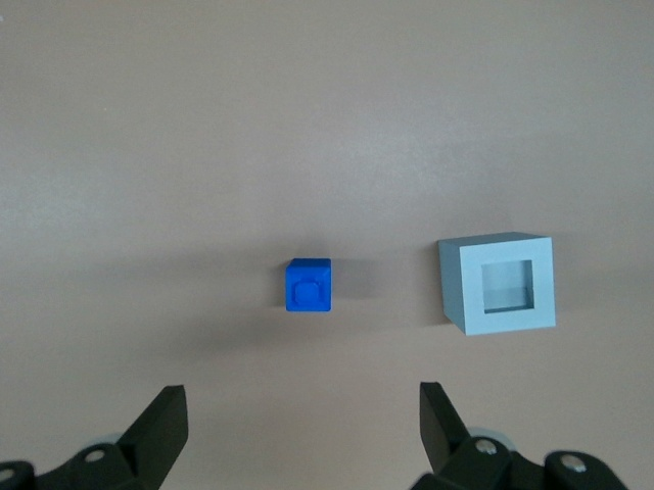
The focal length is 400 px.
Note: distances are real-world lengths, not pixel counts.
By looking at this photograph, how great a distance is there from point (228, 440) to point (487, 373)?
0.332 metres

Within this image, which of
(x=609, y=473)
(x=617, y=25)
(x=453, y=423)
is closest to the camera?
(x=609, y=473)

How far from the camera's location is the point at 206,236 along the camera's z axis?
1.516 feet

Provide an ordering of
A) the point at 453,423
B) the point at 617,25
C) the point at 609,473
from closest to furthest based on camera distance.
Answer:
1. the point at 609,473
2. the point at 453,423
3. the point at 617,25

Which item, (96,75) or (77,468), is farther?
(96,75)

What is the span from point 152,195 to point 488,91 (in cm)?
40.4

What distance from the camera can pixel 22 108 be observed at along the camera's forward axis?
1.459 feet

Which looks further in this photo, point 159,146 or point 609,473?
point 159,146

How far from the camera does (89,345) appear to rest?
476mm

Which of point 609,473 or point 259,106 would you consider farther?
point 259,106

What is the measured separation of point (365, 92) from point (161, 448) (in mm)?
410

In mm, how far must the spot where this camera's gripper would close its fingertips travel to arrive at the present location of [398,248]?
325

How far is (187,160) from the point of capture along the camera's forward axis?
0.452m

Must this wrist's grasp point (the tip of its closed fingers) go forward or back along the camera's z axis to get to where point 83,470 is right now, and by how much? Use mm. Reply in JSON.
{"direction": "back", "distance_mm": 64}

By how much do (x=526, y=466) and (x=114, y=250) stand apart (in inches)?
18.88

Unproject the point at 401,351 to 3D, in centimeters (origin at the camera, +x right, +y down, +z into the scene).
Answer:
(8.4, 12.8, 47.7)

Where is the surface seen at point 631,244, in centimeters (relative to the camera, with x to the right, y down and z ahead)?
(35.5, -0.2, 46.2)

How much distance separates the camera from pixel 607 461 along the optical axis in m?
0.490

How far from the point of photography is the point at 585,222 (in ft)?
1.506

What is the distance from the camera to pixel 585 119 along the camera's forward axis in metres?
0.446

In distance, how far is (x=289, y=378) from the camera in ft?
1.576

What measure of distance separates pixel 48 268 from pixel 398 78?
1.531 ft

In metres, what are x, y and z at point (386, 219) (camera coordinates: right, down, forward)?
(0.064, -0.030, 0.460)

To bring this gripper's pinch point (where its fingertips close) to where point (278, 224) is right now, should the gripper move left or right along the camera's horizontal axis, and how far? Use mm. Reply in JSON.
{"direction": "left", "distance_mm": 52}

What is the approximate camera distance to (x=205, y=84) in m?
0.442

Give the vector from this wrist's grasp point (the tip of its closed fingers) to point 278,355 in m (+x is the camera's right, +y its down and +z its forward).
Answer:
(-0.054, 0.080, 0.323)

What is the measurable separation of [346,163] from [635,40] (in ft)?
1.145
